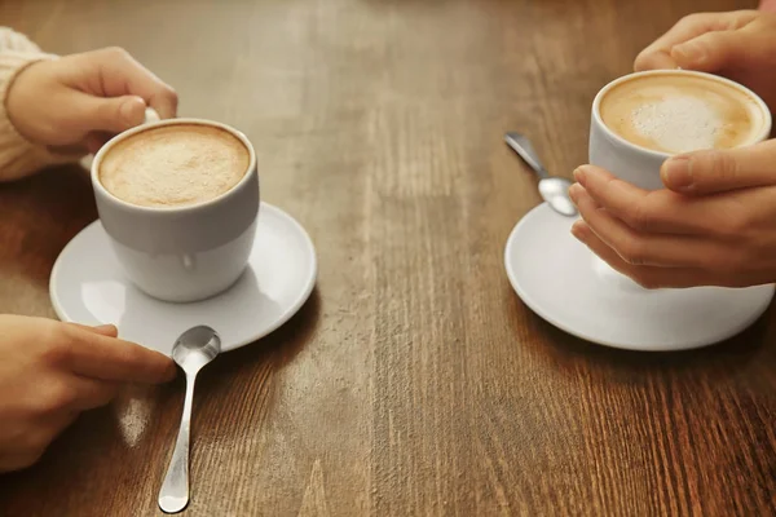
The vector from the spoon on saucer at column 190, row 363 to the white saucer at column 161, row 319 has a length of 1.8 inches.
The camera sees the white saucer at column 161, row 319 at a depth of 27.3 inches.
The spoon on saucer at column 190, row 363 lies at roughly 26.0 inches from the camera.
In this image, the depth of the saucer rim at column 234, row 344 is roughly 26.4 inches.
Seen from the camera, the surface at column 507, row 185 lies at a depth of 32.0 inches.
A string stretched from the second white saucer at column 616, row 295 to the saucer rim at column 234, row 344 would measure 8.5 inches.
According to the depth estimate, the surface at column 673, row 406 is 25.7 inches from the camera.
